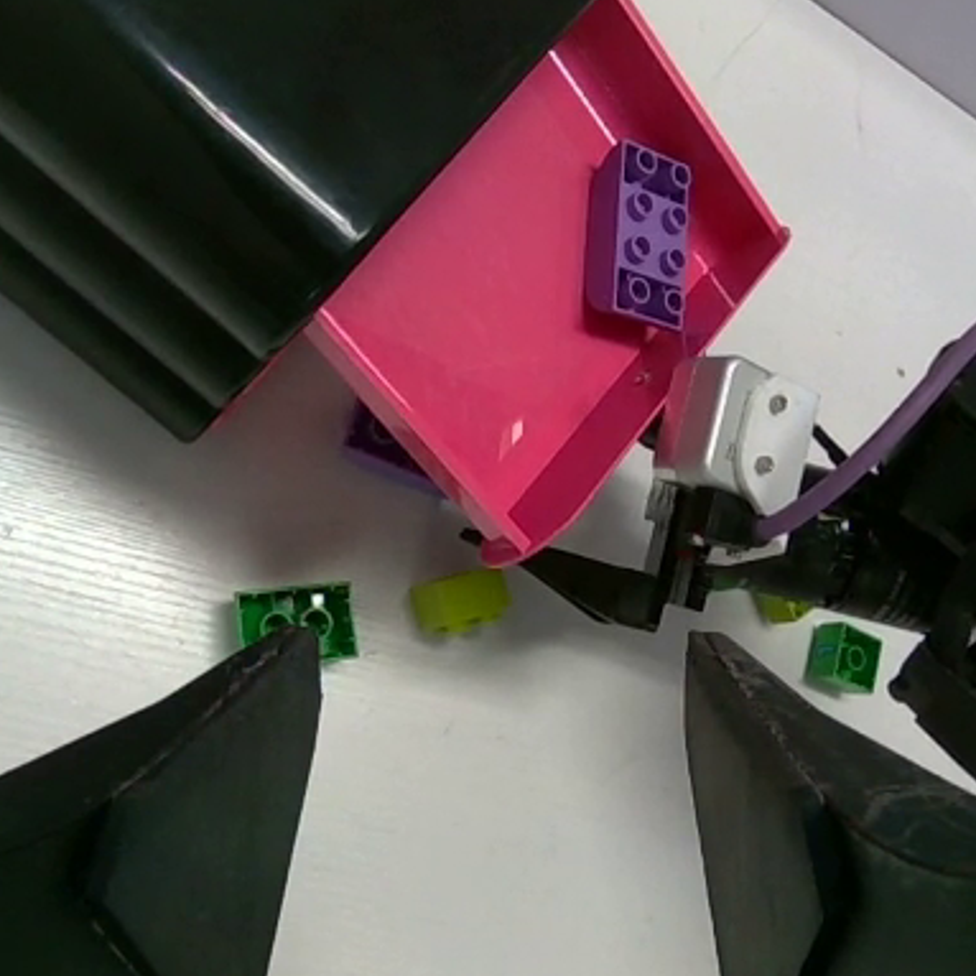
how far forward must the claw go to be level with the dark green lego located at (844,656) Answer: 217 mm
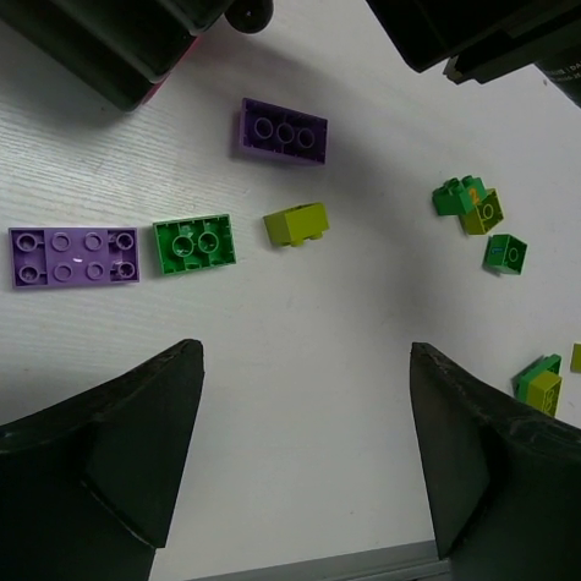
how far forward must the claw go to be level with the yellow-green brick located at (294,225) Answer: 157 mm
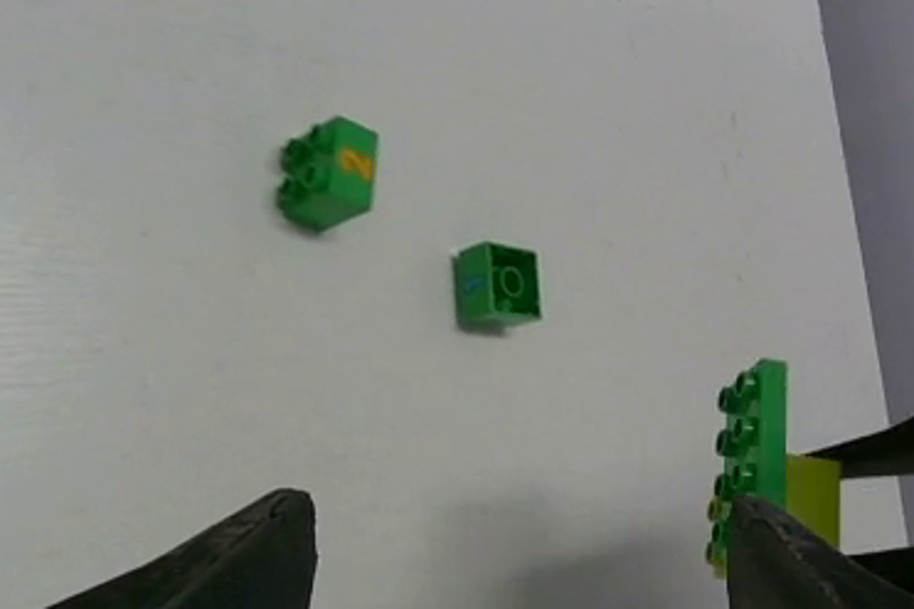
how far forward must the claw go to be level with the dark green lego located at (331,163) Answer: 207 mm
